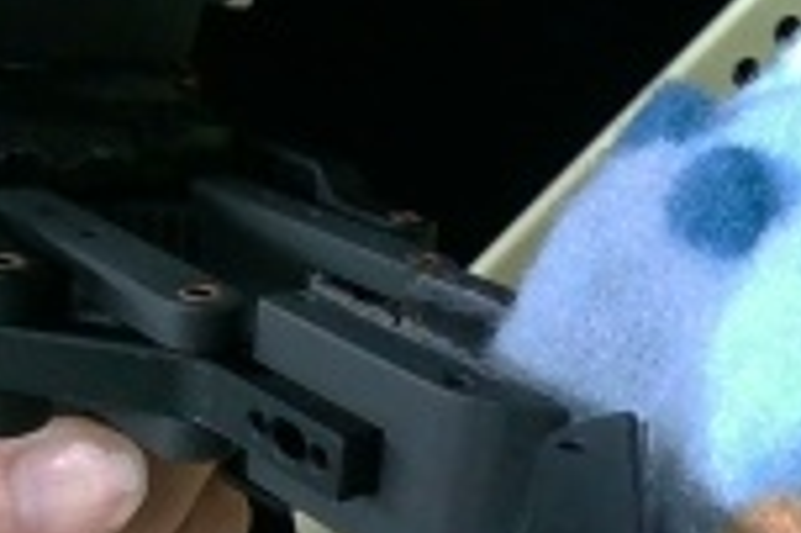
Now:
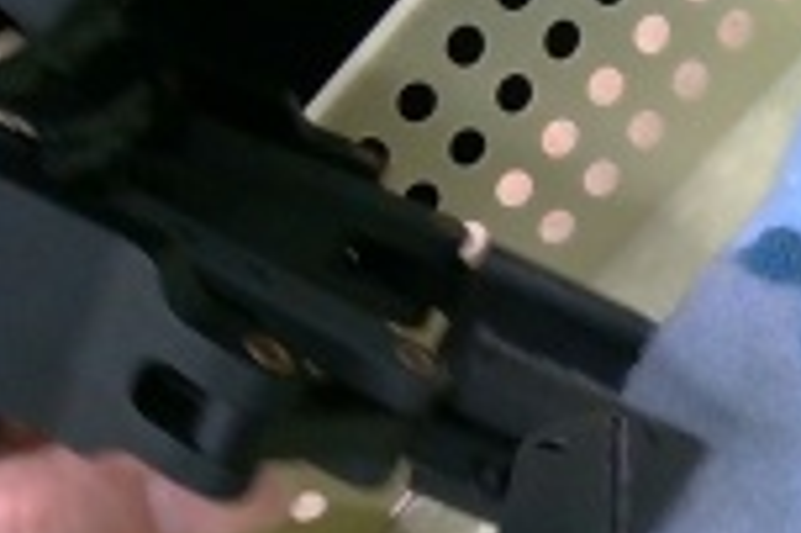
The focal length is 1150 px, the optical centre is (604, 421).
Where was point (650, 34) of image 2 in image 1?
hidden
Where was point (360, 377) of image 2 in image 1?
moved
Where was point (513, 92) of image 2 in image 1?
hidden
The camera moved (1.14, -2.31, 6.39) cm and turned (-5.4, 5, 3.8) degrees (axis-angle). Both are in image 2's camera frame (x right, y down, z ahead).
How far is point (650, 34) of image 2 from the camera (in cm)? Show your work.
In image 1: hidden, so can't triangulate
Depth ~ 25.3 cm
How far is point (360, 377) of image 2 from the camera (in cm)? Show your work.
In image 1: it moved, so can't triangulate
Depth ~ 14.4 cm
